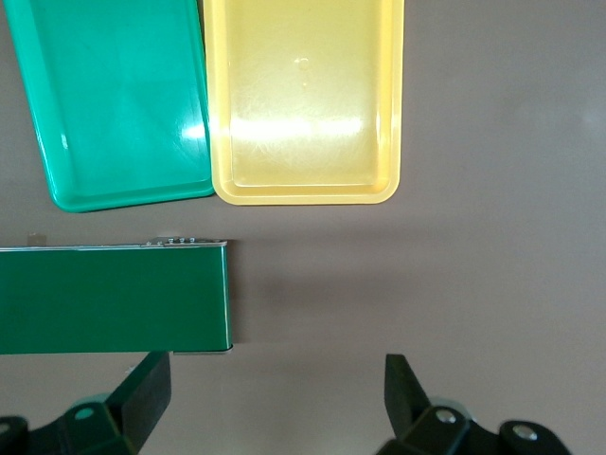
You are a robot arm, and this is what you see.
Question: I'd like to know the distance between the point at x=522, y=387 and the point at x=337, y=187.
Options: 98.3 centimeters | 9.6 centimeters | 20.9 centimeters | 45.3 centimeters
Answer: 45.3 centimeters

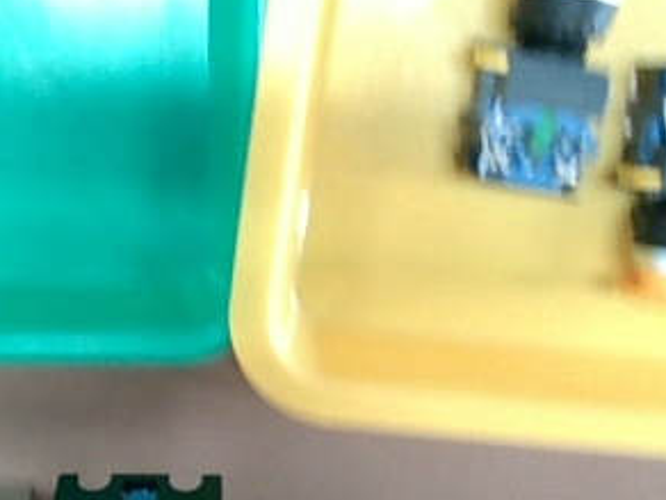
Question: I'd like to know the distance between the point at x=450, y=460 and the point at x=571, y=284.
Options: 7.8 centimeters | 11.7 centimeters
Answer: 7.8 centimeters

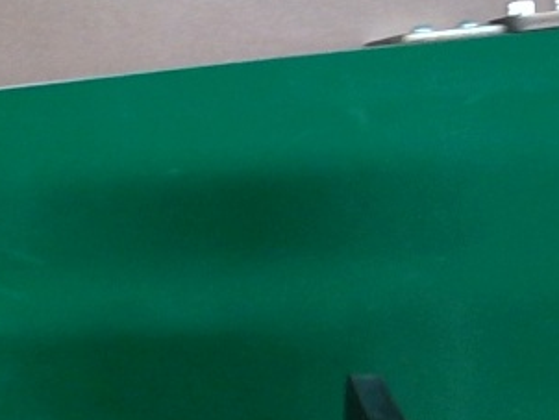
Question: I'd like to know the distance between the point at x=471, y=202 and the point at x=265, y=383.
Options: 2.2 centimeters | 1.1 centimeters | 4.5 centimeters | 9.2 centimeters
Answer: 9.2 centimeters

